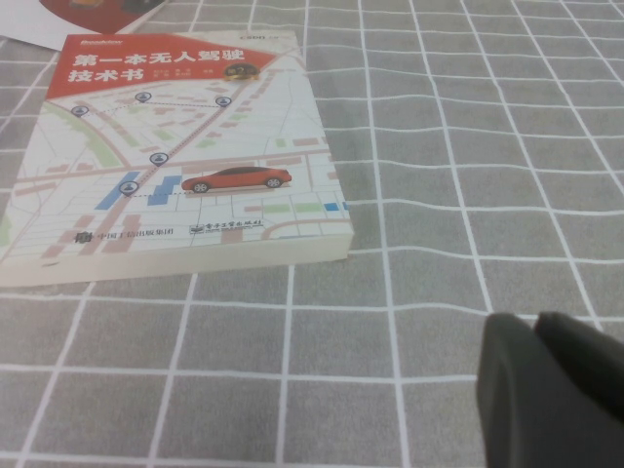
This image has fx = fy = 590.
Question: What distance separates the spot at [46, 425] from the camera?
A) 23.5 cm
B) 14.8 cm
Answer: A

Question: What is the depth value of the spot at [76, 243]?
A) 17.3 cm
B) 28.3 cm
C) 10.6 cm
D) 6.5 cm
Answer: B

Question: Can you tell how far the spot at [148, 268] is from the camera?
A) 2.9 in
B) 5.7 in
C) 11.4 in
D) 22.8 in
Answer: C

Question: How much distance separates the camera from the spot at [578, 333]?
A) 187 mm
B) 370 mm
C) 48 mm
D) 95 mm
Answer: D

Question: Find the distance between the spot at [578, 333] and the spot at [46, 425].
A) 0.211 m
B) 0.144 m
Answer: A

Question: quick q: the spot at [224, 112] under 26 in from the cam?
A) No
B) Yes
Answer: B

